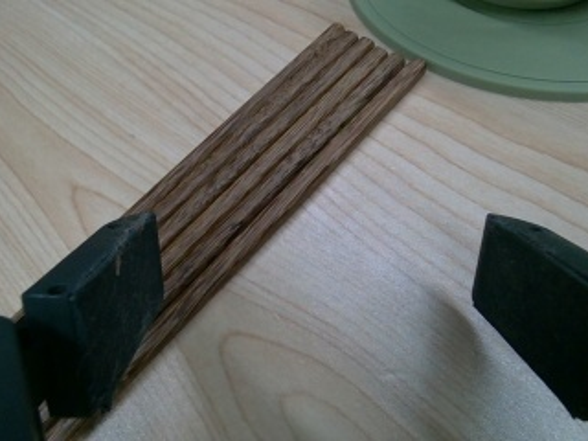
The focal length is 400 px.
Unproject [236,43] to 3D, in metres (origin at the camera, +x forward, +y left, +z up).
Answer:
(0.172, 0.025, 0.077)

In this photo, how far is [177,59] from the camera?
0.168 m

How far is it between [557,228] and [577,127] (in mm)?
45

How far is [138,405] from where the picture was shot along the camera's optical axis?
0.099 metres

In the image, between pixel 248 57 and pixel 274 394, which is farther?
pixel 248 57

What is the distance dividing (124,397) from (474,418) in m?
0.087

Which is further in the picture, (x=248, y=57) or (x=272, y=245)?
(x=248, y=57)

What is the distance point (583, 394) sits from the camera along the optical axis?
0.066 meters

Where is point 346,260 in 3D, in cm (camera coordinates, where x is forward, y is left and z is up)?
(11.8, -1.5, -1.2)

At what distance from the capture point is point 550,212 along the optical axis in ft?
0.404

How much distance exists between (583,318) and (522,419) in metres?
0.043

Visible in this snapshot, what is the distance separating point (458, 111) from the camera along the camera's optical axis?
0.479ft

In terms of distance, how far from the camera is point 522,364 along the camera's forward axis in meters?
0.101

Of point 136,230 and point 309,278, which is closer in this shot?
point 136,230

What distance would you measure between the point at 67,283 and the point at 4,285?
7.7 cm

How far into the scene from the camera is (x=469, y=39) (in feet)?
0.525

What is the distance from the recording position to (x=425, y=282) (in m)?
0.113

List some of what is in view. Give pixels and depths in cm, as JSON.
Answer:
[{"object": "chopsticks", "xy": [263, 173], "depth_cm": 13.0}]
